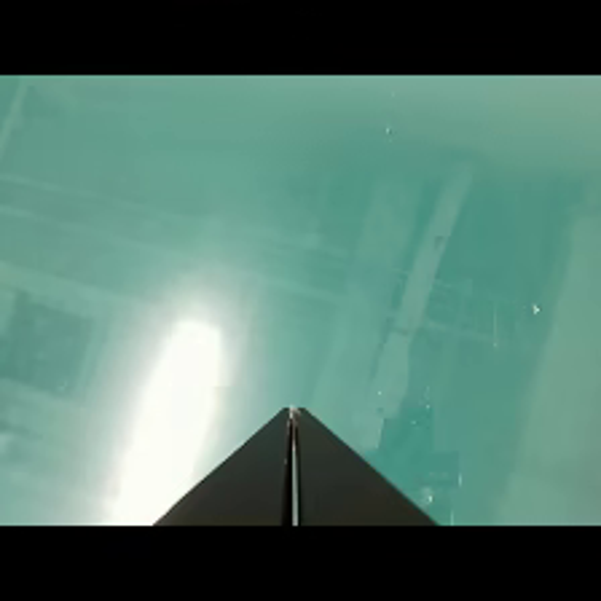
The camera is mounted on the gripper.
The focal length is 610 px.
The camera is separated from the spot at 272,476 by 4.8 inches.
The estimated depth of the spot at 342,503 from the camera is 4.5 inches.
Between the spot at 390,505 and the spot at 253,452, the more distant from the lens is the spot at 253,452.
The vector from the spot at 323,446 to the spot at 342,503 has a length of 1.1 inches.
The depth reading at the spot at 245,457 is 5.2 inches.
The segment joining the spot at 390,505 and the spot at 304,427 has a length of 1.7 inches.
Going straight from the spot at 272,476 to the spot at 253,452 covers 0.5 inches.
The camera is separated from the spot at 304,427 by 6.0 inches.
